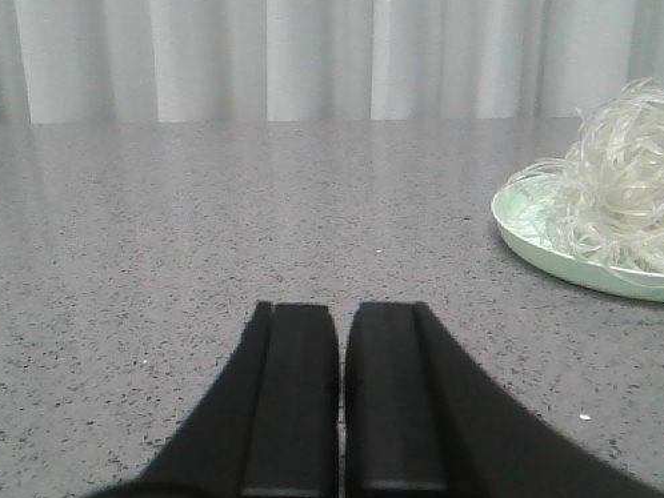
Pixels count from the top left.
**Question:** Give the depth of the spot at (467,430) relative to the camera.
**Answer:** approximately 7.8cm

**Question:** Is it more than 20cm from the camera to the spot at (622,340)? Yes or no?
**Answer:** yes

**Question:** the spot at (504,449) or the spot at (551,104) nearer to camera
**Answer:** the spot at (504,449)

